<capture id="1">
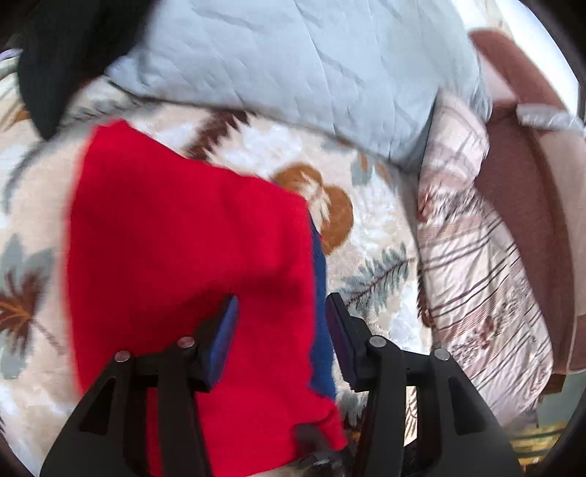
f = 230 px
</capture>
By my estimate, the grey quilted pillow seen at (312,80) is 202 mm from the camera.
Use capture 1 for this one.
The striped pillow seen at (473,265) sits 287 mm from the camera.
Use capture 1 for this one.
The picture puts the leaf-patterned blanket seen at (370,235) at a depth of 283 mm.
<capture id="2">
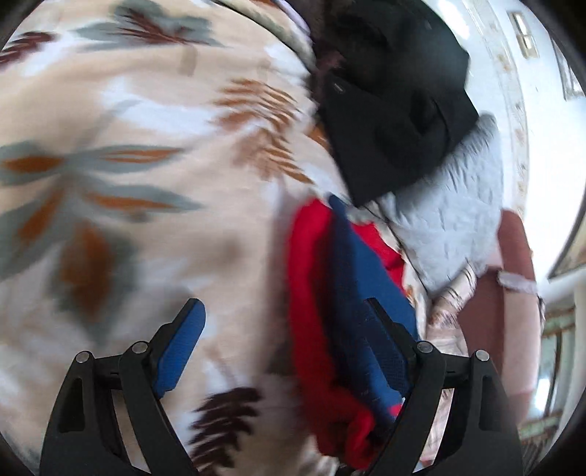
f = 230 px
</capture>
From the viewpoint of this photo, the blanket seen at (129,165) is 108 mm away.
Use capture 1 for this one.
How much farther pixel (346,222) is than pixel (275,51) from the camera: 100 mm.
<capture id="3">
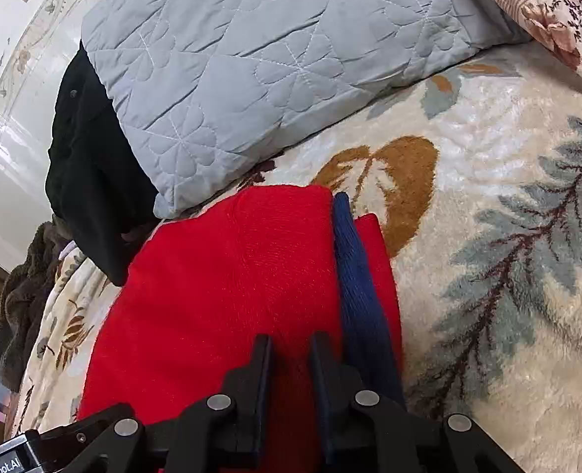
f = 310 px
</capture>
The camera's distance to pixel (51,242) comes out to 582 mm.
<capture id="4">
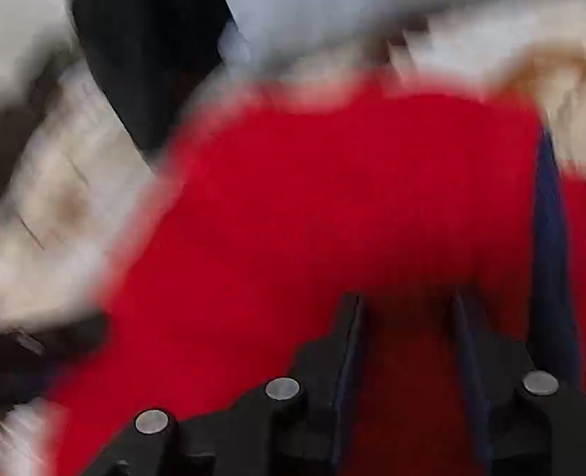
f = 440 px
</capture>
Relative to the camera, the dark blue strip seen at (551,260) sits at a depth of 110 mm.
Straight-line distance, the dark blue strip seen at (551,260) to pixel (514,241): 13 mm.
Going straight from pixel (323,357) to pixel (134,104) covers 342 mm.
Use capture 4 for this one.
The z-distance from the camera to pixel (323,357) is 94 mm.
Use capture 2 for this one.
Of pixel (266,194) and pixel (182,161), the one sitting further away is pixel (266,194).
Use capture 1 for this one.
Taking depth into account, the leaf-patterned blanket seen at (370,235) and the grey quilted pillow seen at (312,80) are 204 mm apart.
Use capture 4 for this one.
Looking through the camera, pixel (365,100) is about 155 mm away.
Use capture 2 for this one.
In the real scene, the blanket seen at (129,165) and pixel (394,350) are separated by 165 mm, point to point.
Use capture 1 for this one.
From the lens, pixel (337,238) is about 256 mm away.
